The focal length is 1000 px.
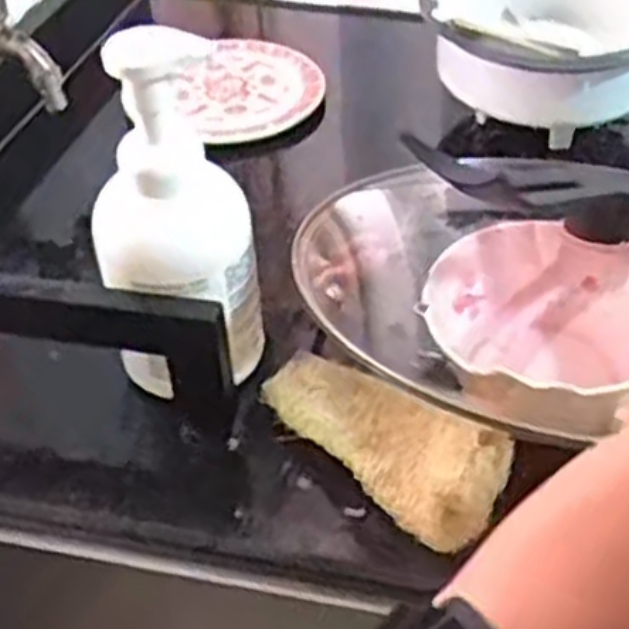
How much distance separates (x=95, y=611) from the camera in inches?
25.13

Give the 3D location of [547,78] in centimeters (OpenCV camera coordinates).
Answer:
(16.1, -16.3, 67.7)

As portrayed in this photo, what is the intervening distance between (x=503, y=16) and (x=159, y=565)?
1.669 feet

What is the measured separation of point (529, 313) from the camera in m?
0.598

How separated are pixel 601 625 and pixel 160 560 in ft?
0.868

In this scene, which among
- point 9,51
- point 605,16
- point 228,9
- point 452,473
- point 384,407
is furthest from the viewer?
point 228,9

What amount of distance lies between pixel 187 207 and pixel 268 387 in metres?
0.117

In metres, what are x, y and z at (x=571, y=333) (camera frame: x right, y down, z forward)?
(0.158, 0.012, 0.601)

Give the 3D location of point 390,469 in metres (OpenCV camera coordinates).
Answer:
(0.039, 0.079, 0.505)

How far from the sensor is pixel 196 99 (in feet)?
2.665

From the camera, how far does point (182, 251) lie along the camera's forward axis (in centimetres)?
51.1

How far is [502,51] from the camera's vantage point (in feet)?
2.239

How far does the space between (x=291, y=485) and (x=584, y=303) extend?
8.17 inches

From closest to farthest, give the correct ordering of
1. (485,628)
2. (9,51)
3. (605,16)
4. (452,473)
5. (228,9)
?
(485,628) → (452,473) → (9,51) → (605,16) → (228,9)

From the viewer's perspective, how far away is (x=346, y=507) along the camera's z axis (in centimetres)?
51.2

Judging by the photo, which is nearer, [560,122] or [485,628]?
[485,628]

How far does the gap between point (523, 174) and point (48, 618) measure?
0.445m

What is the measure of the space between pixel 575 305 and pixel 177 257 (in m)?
0.241

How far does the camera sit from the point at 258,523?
51.6 centimetres

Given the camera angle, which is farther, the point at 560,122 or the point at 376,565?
the point at 560,122

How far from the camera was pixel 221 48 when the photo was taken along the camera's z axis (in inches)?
34.00

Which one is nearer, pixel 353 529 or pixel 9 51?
pixel 353 529

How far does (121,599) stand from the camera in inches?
25.02
